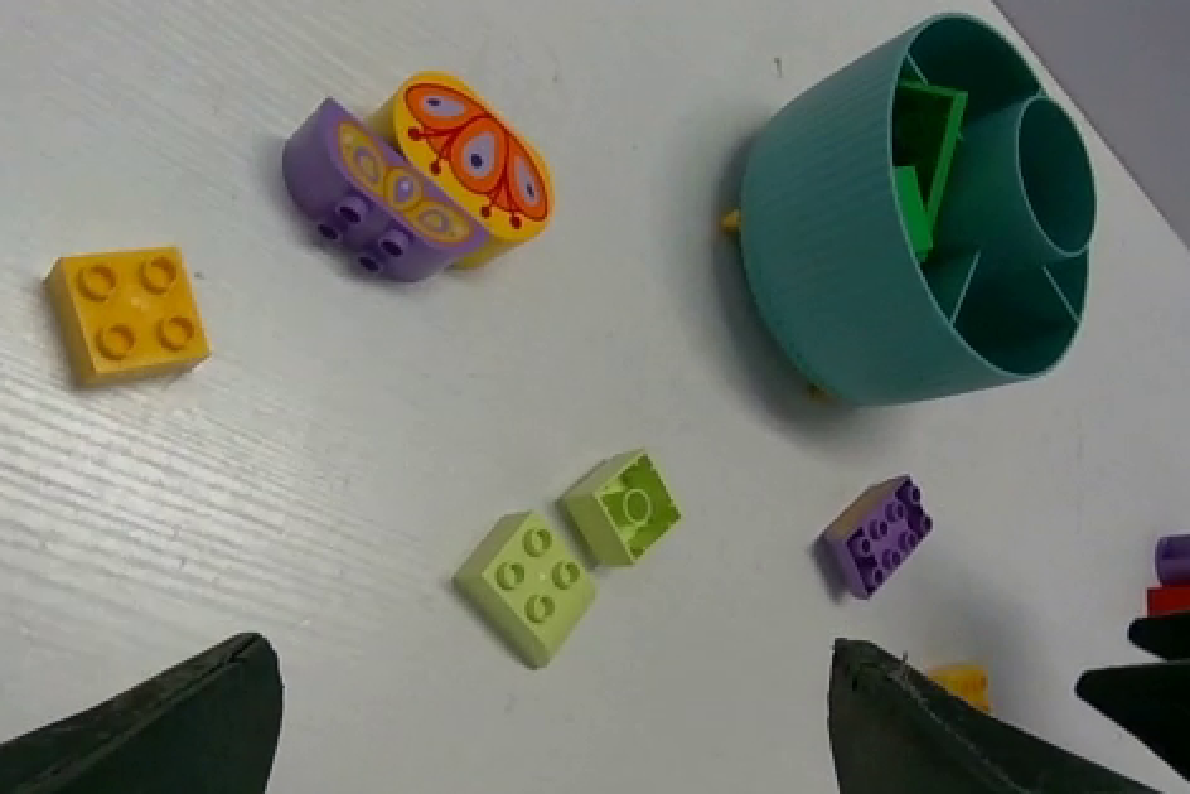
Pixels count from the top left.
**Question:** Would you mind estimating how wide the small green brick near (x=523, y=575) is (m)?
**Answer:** About 0.044 m

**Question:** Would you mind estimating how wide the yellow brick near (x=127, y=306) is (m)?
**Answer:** About 0.035 m

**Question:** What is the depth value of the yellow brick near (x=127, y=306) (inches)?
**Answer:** About 10.4 in

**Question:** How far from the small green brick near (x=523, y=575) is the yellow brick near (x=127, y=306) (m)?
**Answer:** About 0.144 m

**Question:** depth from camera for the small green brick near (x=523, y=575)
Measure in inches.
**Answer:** About 13.1 in

